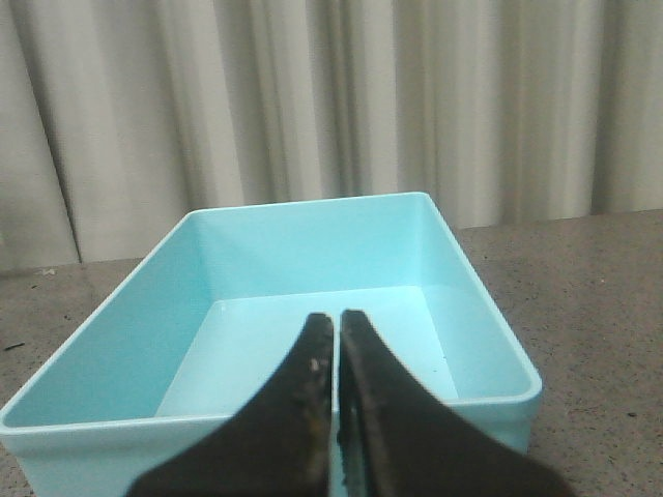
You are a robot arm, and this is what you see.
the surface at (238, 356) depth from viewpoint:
44 cm
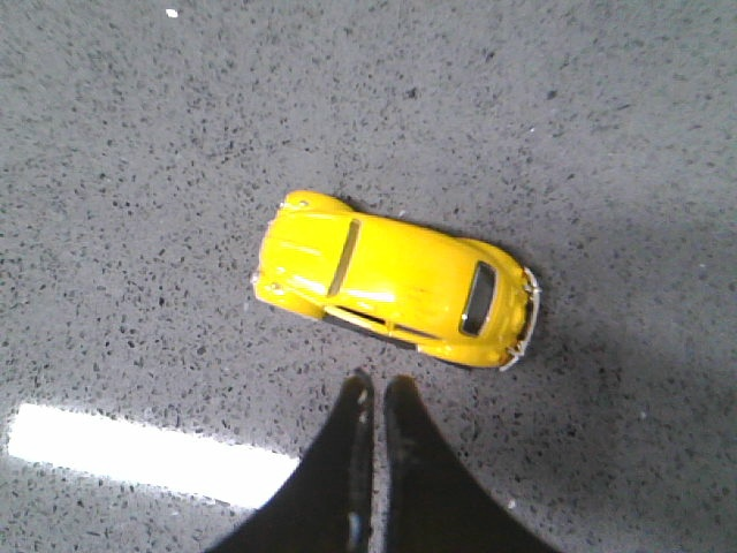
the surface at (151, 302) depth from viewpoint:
24 cm
